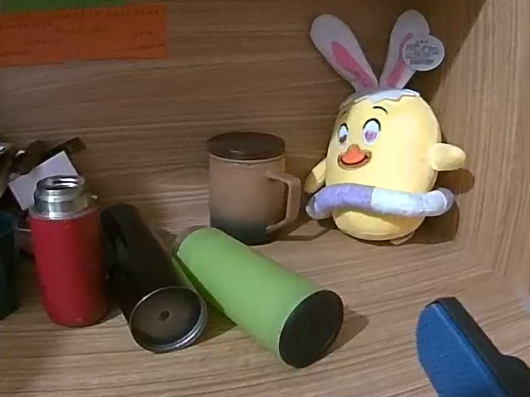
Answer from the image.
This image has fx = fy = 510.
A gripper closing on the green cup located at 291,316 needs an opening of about 2 in.
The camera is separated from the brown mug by 22 in.
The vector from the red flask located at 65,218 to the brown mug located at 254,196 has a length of 9 in.
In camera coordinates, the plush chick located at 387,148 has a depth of 21 in.
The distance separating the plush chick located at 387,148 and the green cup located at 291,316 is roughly 10 in.
